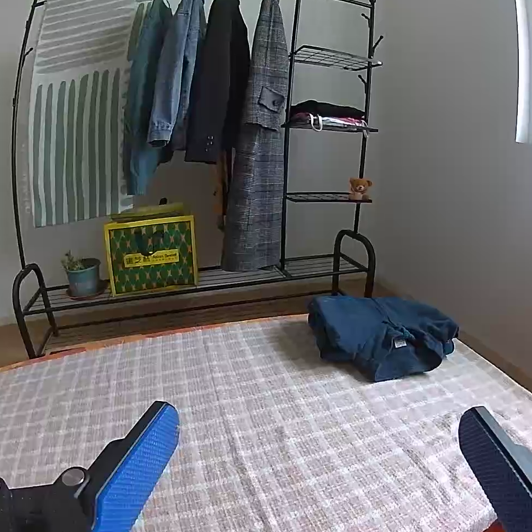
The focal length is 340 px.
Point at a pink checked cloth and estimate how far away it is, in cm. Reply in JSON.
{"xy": [233, 430], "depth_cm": 48.3}
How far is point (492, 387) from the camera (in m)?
0.62
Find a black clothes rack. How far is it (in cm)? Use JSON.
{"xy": [284, 165], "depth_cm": 113.3}
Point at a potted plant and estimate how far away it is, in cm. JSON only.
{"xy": [83, 277], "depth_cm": 99.1}
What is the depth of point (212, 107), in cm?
82.1
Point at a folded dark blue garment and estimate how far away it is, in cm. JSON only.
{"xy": [383, 337], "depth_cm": 66.2}
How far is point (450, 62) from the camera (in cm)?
113.7
